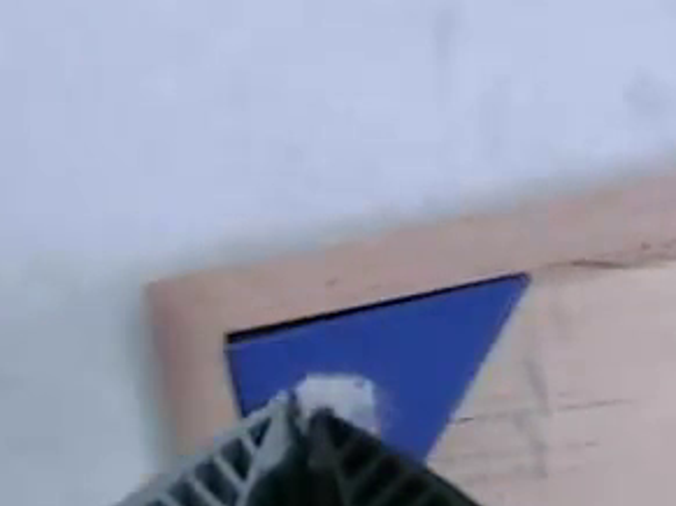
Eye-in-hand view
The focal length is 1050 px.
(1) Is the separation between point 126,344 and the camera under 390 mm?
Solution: yes
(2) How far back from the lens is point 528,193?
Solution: around 165 mm
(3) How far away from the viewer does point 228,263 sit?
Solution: around 167 mm
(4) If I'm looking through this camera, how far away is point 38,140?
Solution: around 168 mm
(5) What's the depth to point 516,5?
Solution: around 166 mm
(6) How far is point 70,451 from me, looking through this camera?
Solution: around 169 mm
